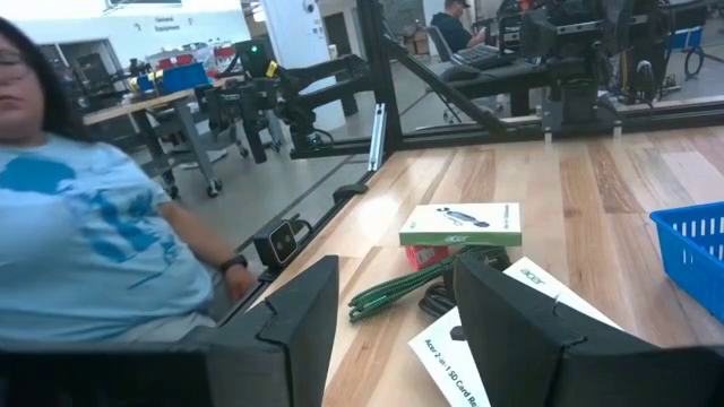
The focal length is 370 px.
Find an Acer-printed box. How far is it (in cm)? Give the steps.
Position in the image: (454, 224)
Endpoints: (404, 224), (520, 224)
Span in the image = 520 - 404 = 116 px
Physical span ≈ 11.7 cm
Depth = focal length * physical span / span in the image = 370 * 11.7 / 116 = 37.3 cm
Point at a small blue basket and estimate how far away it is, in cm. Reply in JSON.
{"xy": [690, 226], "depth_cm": 31.0}
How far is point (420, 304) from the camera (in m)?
0.337
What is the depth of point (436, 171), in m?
0.665
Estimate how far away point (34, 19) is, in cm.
346.0
